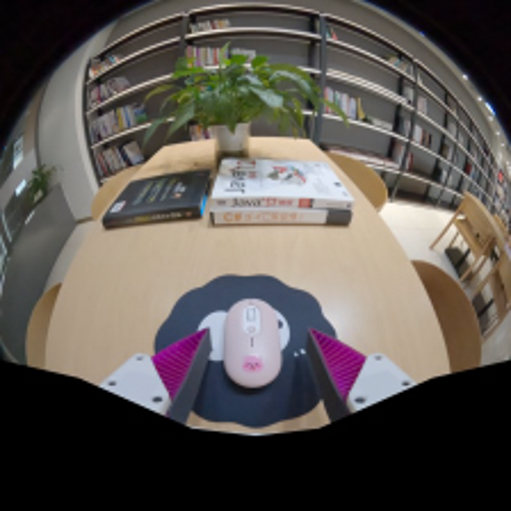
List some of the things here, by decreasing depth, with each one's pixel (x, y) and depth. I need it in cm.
- white book: [133, 151]; 152.8 cm
- wooden chair: [368, 181]; 64.3 cm
- wooden chair: [112, 188]; 61.8 cm
- black book: [167, 197]; 38.3 cm
- white book: [240, 183]; 36.7 cm
- white book: [220, 215]; 34.5 cm
- pink computer mouse: [252, 350]; 17.5 cm
- black mouse pad: [295, 393]; 17.2 cm

